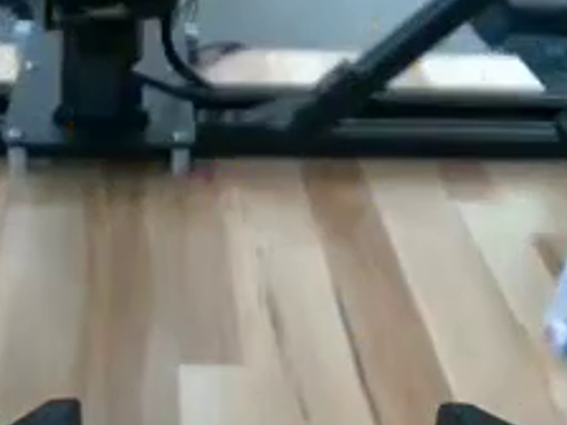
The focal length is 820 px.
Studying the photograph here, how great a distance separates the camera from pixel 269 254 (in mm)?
477

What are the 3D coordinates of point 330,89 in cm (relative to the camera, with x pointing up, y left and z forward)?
(7.9, -2.9, 55.7)

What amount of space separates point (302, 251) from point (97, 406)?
0.166 meters

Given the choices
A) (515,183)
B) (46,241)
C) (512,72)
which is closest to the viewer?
(46,241)

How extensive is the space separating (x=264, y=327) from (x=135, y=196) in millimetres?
143

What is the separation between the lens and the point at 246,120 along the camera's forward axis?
0.563m

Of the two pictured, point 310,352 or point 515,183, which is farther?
point 515,183

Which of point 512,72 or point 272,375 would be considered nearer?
point 272,375

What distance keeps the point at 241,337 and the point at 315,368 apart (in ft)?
0.134

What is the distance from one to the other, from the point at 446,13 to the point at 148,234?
230 millimetres

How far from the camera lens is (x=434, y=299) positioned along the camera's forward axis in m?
0.459

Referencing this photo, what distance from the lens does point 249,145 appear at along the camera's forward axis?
0.564 m

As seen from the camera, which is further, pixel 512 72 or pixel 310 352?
pixel 512 72

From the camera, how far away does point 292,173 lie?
0.559 m

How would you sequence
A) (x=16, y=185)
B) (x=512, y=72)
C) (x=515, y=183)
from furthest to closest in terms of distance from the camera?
(x=512, y=72)
(x=515, y=183)
(x=16, y=185)

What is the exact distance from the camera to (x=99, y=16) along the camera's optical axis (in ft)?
1.656

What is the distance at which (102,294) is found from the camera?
429 mm

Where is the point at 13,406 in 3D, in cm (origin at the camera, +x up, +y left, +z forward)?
(-8.8, 12.3, 35.8)

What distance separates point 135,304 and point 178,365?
0.168ft

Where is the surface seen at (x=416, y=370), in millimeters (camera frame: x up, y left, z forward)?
(-79, -65, 409)

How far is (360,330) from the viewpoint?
429 millimetres

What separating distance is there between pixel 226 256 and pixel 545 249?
19.4 cm

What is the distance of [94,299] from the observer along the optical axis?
16.79 inches
